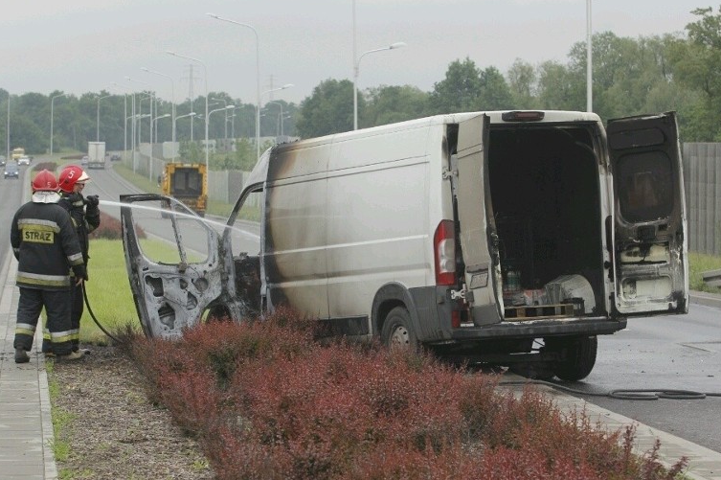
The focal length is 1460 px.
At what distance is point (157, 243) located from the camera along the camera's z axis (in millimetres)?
42608

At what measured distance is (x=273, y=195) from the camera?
48.9ft

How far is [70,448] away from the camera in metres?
8.88

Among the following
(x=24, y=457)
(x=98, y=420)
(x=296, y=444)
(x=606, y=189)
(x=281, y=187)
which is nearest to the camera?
(x=296, y=444)

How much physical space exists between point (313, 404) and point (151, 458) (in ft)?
3.60

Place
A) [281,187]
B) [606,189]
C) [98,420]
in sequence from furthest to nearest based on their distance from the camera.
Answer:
[281,187] > [606,189] > [98,420]

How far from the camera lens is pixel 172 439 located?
9.30 m

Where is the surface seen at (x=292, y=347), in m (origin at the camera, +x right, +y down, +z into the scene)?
(-0.55, 0.87, 11.85)

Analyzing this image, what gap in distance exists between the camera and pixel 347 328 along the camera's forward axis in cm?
1351

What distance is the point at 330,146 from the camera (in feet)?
45.4

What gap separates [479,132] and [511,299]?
2.60 meters

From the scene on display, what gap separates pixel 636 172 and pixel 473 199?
2.00 meters

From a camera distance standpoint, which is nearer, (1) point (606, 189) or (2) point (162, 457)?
(2) point (162, 457)

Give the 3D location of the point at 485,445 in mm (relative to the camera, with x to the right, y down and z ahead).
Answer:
(680, 1117, 7943)

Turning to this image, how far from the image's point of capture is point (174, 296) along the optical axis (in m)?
14.3

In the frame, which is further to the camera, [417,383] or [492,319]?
[492,319]

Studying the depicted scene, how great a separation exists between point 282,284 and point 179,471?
643 cm

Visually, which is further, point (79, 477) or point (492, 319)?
point (492, 319)

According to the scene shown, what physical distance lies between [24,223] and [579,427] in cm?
710

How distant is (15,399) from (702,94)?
66139mm

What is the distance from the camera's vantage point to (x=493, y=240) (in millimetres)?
11417

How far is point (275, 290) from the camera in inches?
576

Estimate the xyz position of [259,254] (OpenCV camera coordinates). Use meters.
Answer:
(-1.04, 0.15, 15.07)
